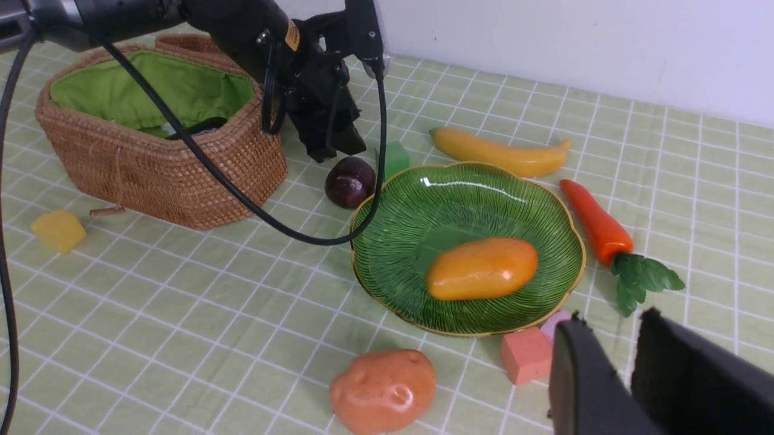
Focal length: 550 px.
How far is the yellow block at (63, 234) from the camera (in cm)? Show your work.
Real span ~ 4.9 cm
Endpoints: (45, 214), (74, 247)
Span in the image = sqrt((74 - 45)**2 + (247 - 214)**2) = 44 px
Distance from the camera = focal length * real span / span in the image = 550 * 4.9 / 44 = 61.2 cm
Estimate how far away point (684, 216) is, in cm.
65.8
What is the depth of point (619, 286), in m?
0.574
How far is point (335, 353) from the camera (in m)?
0.542
